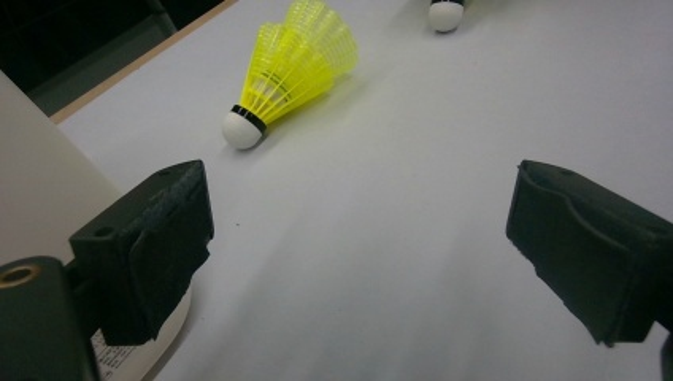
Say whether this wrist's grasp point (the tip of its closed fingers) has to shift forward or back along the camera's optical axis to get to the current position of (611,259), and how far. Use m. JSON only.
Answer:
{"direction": "back", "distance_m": 0.048}

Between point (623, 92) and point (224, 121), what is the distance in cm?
24.3

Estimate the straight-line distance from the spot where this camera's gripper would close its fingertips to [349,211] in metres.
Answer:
0.074

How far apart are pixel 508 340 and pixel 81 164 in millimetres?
164

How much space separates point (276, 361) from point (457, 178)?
0.408 feet

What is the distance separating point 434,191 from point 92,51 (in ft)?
5.988

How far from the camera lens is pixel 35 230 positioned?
10.7 centimetres

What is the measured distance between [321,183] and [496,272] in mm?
105

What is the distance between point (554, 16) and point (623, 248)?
281mm

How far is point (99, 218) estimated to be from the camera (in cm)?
7.1

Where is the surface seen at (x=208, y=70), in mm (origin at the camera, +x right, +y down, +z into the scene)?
(-133, -125, 357)

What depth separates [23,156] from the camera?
4.03 inches

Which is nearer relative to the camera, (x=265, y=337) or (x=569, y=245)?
(x=569, y=245)

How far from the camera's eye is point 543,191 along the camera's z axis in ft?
0.260

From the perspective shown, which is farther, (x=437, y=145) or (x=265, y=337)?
(x=437, y=145)

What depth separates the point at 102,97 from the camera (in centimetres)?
37.4

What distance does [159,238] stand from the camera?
0.241ft

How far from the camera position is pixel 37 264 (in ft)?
0.209

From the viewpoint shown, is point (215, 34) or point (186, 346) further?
point (215, 34)

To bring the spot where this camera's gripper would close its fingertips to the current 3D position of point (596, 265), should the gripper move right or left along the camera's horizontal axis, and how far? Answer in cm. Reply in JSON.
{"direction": "right", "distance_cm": 4.1}

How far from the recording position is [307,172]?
0.703 feet

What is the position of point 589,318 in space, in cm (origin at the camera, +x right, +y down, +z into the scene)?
(5.2, 2.6, 7.0)

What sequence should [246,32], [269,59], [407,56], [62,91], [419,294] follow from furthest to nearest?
[62,91] > [246,32] > [407,56] > [269,59] > [419,294]

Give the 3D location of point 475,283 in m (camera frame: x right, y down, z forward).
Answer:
(0.058, 0.039, 0.143)

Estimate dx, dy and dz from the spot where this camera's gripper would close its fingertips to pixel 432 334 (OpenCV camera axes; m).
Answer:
(0.027, 0.054, 0.022)

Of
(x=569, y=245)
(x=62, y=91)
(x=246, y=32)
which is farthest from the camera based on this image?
(x=62, y=91)

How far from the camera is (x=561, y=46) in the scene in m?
0.240
